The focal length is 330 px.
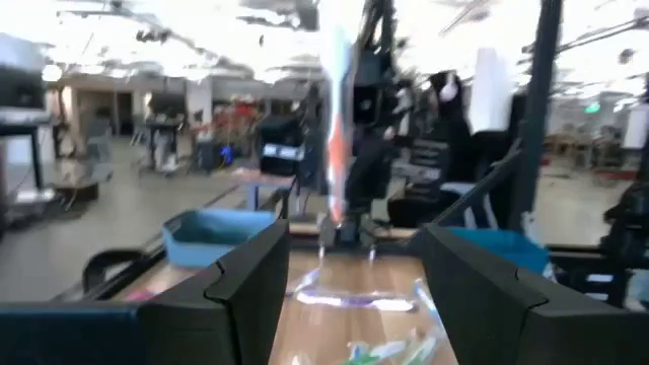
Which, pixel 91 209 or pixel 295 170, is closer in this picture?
pixel 295 170

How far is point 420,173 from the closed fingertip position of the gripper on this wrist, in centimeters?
21.6

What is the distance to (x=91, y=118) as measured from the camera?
452.4cm

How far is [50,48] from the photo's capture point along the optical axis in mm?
3991

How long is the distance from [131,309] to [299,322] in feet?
1.52

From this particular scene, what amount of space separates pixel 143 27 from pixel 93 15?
0.55 meters

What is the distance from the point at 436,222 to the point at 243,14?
4433 mm

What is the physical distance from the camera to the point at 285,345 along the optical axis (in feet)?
1.36

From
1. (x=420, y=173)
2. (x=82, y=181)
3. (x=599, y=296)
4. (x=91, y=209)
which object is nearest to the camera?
(x=420, y=173)

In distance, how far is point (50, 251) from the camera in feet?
8.94

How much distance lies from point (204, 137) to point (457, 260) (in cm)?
508.0

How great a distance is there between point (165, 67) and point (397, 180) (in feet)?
16.29

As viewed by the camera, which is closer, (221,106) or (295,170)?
(295,170)

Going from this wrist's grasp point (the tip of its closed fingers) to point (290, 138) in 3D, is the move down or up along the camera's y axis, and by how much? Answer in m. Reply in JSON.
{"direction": "up", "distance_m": 0.066}

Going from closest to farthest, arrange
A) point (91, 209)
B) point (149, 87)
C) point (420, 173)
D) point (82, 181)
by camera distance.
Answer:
point (420, 173), point (91, 209), point (82, 181), point (149, 87)

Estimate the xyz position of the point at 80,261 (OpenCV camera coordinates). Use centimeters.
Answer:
(-197.3, 59.9, 260.9)

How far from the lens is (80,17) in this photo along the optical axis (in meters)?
4.03

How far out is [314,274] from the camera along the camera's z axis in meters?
0.61

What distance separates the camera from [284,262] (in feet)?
0.32

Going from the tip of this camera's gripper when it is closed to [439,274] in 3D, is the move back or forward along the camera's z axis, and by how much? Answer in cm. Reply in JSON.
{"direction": "back", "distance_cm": 1.7}

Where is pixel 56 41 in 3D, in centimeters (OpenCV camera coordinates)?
(-331.7, -178.3, 399.2)

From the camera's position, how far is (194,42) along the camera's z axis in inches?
169.56

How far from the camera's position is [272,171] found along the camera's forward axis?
13.31 inches

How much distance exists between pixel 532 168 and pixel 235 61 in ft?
14.42

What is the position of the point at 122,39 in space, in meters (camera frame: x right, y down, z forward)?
(-2.634, -1.899, 4.192)

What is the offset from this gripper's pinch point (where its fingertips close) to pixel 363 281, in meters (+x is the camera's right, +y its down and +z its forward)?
(0.056, 0.153, 0.485)

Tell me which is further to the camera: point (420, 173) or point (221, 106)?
point (221, 106)
